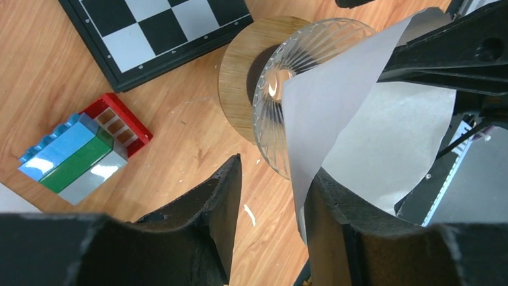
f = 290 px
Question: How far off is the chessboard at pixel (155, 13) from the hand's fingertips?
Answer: Right now, the chessboard at pixel (155, 13) is 0.218 metres from the gripper tips.

